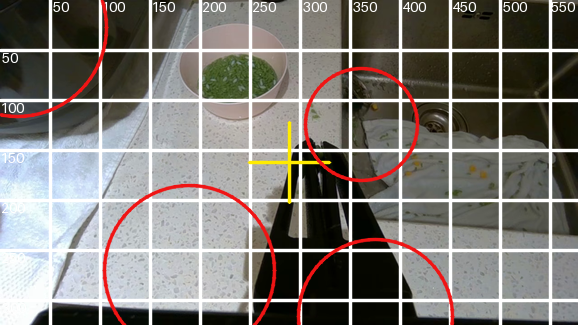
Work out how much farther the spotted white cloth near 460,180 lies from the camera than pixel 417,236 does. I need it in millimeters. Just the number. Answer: 226
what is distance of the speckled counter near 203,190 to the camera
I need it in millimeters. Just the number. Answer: 320
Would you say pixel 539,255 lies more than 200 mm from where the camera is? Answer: Yep.
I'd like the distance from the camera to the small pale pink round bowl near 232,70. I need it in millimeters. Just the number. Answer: 374
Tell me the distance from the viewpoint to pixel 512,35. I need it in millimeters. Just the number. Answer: 525
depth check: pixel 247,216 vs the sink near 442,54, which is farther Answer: sink near 442,54
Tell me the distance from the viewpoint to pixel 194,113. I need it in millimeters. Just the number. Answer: 364
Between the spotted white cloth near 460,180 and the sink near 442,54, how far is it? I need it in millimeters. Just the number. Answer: 246
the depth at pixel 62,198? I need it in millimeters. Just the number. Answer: 313
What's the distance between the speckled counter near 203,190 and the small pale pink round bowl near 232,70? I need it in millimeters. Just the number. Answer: 160
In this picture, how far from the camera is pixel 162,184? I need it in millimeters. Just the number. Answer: 324
